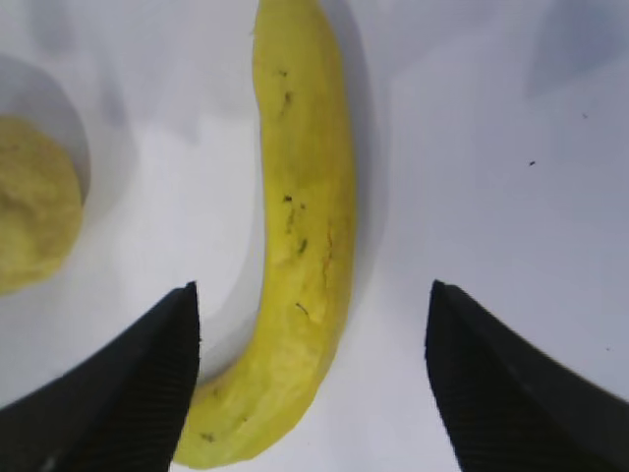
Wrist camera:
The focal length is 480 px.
<question>I want to know how far the pear at (34, 202) is from the camera.
a) 0.170 metres
b) 0.366 metres
c) 0.786 metres</question>
<answer>a</answer>
<question>Is the surface at (421, 96) at less than 0.1 metres from the camera?
a) Yes
b) No</question>
<answer>b</answer>
<question>I'm trying to tell which is farther from the camera, the surface at (61, 398) or the surface at (549, 28).
a) the surface at (549, 28)
b) the surface at (61, 398)</question>
<answer>a</answer>
<question>Which one's nearer, the surface at (352, 180) or the surface at (30, 324)?
a) the surface at (30, 324)
b) the surface at (352, 180)</question>
<answer>b</answer>
